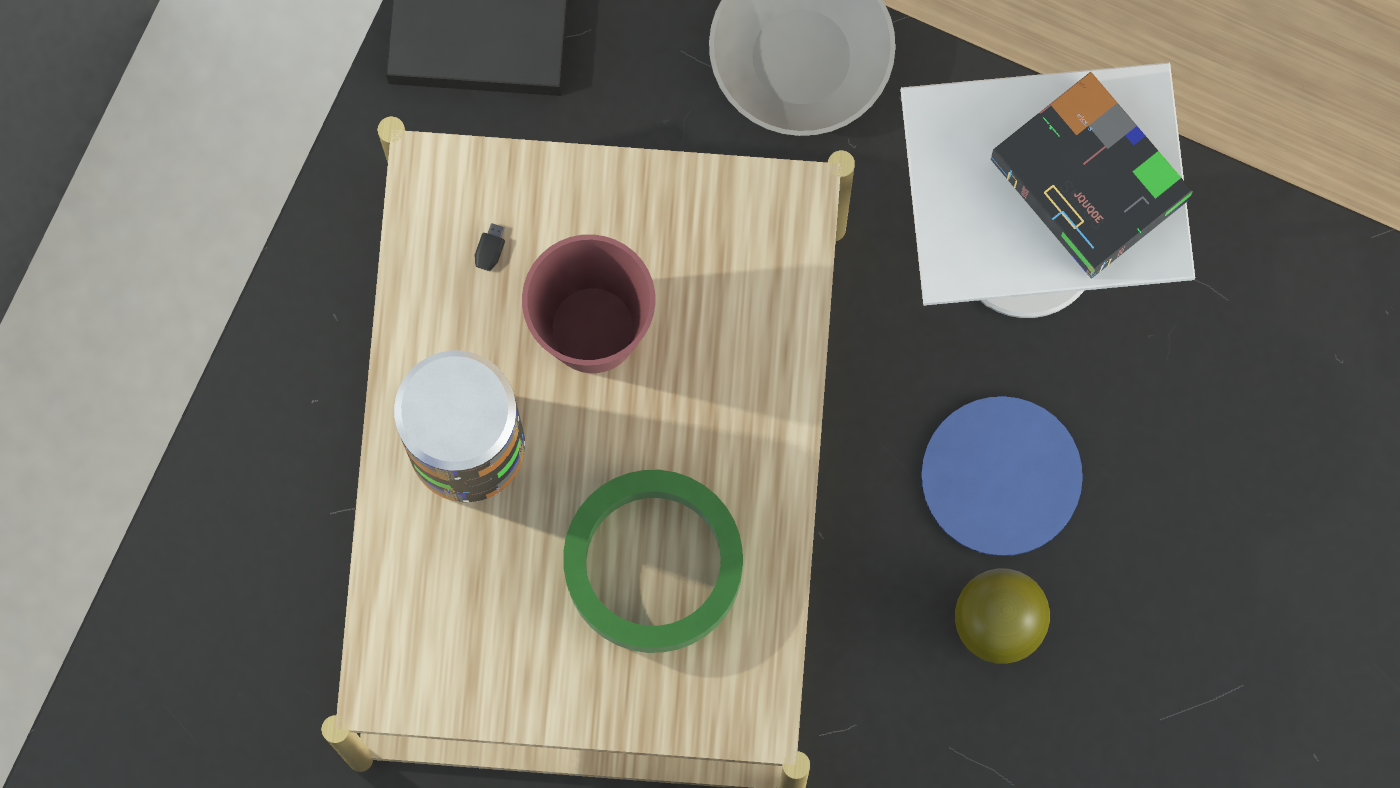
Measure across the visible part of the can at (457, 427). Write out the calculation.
Physical size ≈ 6.4 cm
Opposite edges: (405, 448), (516, 404)
Size in the image = √((516 - 405)² + (448 - 404)²) = 119 px
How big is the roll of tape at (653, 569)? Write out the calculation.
Physical size ≈ 10.3 cm
Opposite edges: (653, 470), (653, 652)
Size in the image = 652 - 470 = 182 px
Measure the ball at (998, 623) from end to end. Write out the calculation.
Physical size ≈ 5.6 cm
Opposite edges: (981, 658), (1023, 574)
Size in the image = √((1023 - 981)² + (658 - 574)²) = 94 px
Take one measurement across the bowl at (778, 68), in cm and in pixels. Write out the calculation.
Physical size ≈ 10.9 cm
Opposite edges: (712, 68), (891, 68)
Size in the image = 891 - 712 = 179 px
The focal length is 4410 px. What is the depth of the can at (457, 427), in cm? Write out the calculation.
Distance from the camera = focal length × physical size / size in the image = 4410 × 6.4 / 119 = 237.2 cm
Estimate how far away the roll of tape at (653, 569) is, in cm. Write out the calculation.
Distance from the camera = focal length × physical size / size in the image = 4410 × 10.3 / 182 = 249.6 cm
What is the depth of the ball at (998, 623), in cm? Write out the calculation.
Distance from the camera = focal length × physical size / size in the image = 4410 × 5.6 / 94 = 262.7 cm
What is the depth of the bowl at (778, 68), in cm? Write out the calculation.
Distance from the camera = focal length × physical size / size in the image = 4410 × 10.9 / 179 = 268.5 cm
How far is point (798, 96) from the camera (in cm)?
271.5
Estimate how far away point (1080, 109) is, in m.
2.50
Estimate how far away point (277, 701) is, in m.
2.65
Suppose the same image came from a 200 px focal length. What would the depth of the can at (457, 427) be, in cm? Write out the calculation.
Distance from the camera = focal length × physical size / size in the image = 200 × 6.4 / 119 = 10.8 cm
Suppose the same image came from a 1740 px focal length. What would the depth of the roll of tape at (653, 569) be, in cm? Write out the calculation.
Distance from the camera = focal length × physical size / size in the image = 1740 × 10.3 / 182 = 98.5 cm
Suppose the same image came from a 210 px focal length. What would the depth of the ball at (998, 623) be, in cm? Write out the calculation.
Distance from the camera = focal length × physical size / size in the image = 210 × 5.6 / 94 = 12.5 cm
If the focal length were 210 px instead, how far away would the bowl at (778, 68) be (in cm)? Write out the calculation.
Distance from the camera = focal length × physical size / size in the image = 210 × 10.9 / 179 = 12.8 cm
